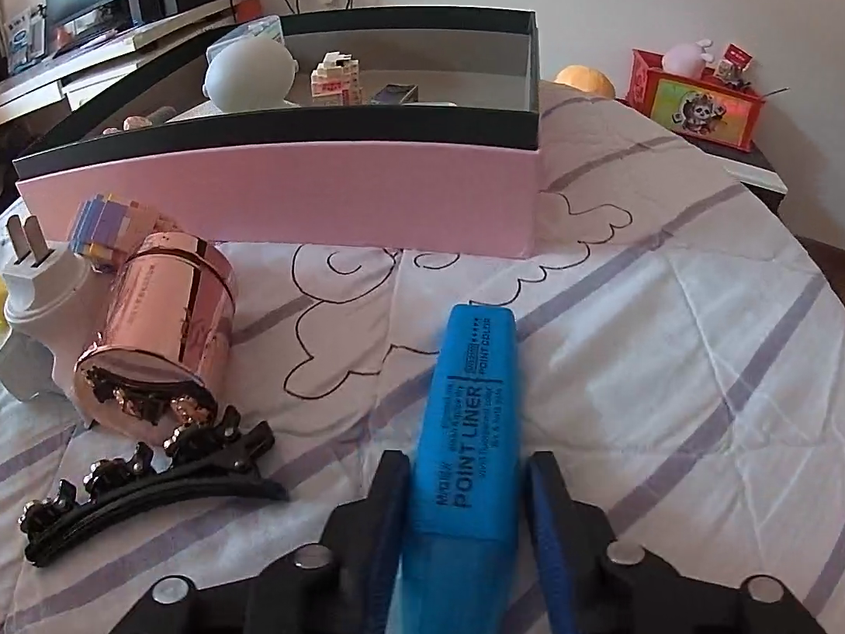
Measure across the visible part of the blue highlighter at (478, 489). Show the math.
Real size ≈ 2.4 cm
Endpoints: (412, 482), (519, 494)
Size in the image = √((519 − 412)² + (494 − 482)²) = 108 px
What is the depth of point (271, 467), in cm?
12.2
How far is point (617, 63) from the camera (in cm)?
110.9
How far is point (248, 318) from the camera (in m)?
0.16
